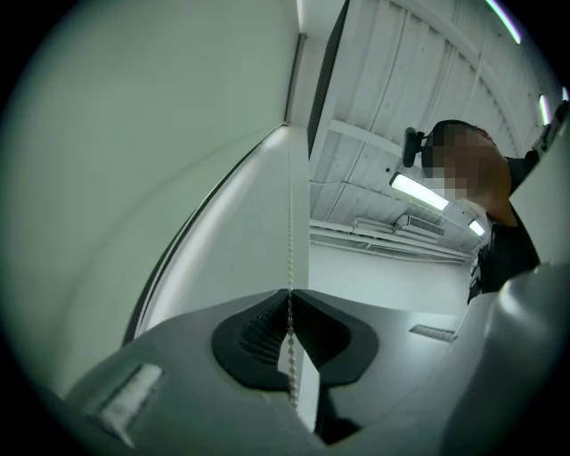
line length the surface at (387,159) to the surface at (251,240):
1845 millimetres
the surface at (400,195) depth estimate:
1563 millimetres
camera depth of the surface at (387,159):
1279 millimetres
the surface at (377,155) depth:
1276 millimetres
